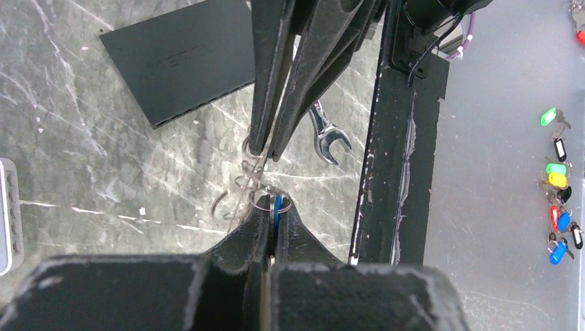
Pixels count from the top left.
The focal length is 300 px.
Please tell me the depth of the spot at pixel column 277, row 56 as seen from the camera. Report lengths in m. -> 0.128 m
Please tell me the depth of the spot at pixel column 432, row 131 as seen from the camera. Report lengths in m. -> 0.454 m
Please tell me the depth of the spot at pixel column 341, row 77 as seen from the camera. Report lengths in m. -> 0.409 m
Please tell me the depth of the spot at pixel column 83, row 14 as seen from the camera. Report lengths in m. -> 0.307 m
